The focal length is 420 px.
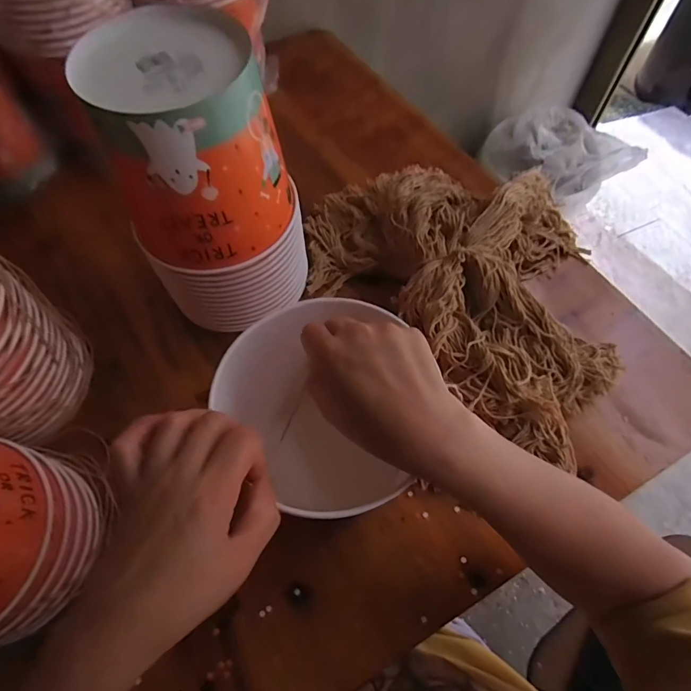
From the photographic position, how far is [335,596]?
0.34 meters

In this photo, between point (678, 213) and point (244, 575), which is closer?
point (244, 575)

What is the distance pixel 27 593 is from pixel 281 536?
0.19 meters

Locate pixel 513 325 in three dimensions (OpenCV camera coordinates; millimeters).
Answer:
(163, -16, 414)

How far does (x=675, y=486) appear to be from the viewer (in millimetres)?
1014

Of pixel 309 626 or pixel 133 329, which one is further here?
pixel 133 329

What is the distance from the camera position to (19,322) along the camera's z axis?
0.36 metres

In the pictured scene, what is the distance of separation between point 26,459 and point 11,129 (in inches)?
17.24

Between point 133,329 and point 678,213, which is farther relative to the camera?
point 678,213

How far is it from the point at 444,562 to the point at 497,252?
0.32 metres

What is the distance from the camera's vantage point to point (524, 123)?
110.2cm

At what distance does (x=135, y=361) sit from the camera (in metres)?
0.46

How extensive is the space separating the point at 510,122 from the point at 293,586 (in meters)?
1.19

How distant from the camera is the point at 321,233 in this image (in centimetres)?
54.1

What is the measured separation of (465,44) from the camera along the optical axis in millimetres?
1017

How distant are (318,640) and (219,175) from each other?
382 millimetres

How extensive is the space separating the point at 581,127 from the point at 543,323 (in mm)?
880

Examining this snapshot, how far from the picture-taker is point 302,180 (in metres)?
0.60

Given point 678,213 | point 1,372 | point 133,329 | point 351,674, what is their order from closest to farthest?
point 351,674 → point 1,372 → point 133,329 → point 678,213

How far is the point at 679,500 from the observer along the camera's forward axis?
1.00 meters

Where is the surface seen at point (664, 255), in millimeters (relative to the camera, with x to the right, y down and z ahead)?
(1142, -309, 1563)

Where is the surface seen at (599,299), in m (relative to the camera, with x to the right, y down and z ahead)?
(0.288, -0.048, 0.486)

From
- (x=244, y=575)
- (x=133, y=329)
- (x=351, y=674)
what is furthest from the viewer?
(x=133, y=329)
